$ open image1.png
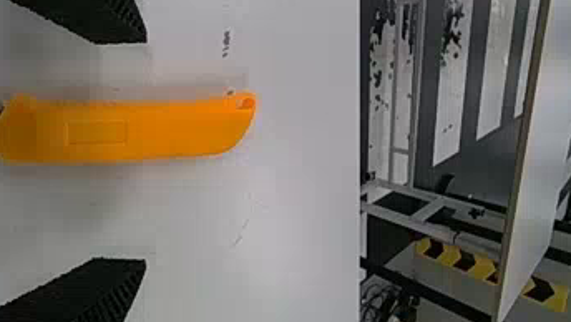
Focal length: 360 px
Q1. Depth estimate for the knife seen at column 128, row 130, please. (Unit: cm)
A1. That's 16.9 cm.

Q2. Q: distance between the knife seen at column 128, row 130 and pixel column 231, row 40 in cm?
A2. Roughly 8.8 cm.

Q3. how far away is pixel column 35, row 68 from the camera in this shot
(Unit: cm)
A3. It's about 15.4 cm away.

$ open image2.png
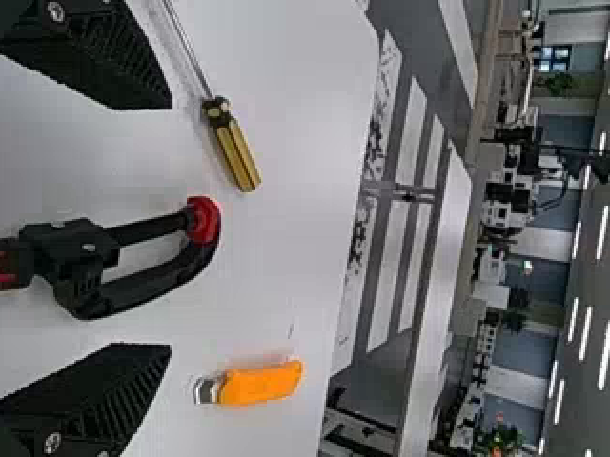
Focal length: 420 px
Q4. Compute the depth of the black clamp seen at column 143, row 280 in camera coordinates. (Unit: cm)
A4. Around 26.0 cm.

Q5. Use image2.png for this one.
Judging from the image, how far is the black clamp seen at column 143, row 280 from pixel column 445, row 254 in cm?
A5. My estimate is 122.2 cm.

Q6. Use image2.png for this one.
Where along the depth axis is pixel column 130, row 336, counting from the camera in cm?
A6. Around 27.3 cm.

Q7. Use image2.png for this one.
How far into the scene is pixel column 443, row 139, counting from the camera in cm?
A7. Pixel column 443, row 139 sits about 441.6 cm away.

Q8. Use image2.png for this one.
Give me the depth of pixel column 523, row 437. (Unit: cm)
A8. 1004.7 cm from the camera.

